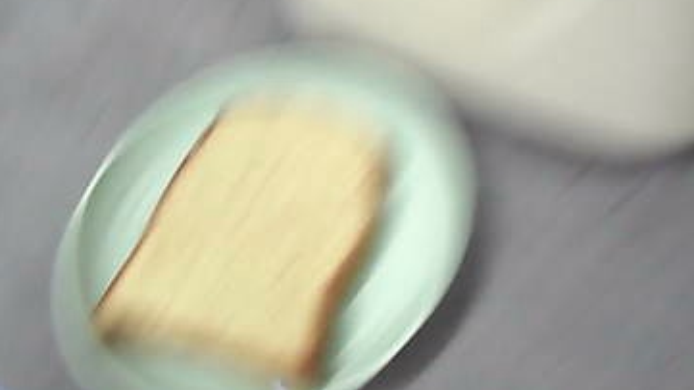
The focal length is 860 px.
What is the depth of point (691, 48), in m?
0.337
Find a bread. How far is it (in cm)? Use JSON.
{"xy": [241, 264], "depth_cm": 41.7}
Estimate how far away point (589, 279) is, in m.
0.392
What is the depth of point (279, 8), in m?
0.530
